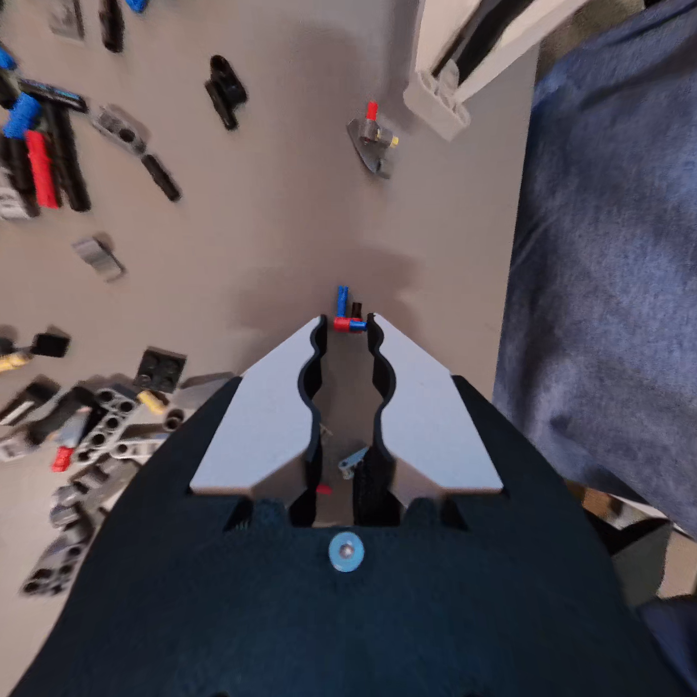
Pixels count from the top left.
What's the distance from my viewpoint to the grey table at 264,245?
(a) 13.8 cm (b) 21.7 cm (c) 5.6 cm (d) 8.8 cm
a
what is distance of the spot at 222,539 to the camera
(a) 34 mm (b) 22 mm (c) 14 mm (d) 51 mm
d
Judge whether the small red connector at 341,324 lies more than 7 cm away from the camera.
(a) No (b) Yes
b
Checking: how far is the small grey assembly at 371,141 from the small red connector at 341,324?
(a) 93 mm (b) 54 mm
a
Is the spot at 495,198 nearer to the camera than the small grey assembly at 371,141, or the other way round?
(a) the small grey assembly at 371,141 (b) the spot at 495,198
a
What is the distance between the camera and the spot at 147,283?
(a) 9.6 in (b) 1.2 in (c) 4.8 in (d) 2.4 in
c
